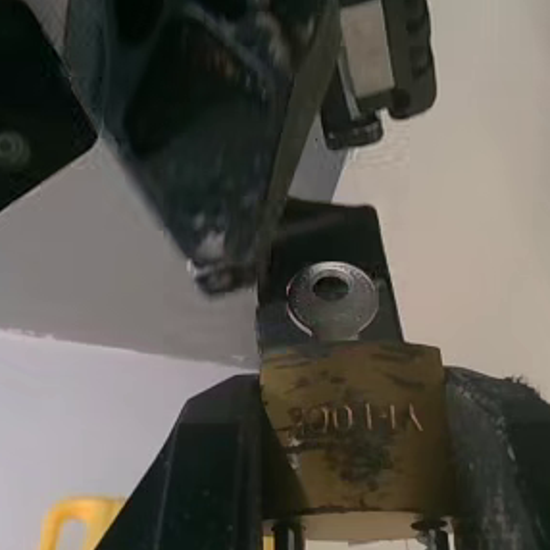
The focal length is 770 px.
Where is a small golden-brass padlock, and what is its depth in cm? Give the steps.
Pixel: (356, 408)
Endpoints: (355, 343), (360, 539)
Span in the image = √((360 − 355)² + (539 − 343)²) = 196 px
Physical span ≈ 2.5 cm
Depth = focal length × physical span / span in the image = 770 × 2.5 / 196 = 9.8 cm
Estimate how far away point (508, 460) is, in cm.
7.2
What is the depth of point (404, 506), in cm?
8.6
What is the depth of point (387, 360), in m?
0.094
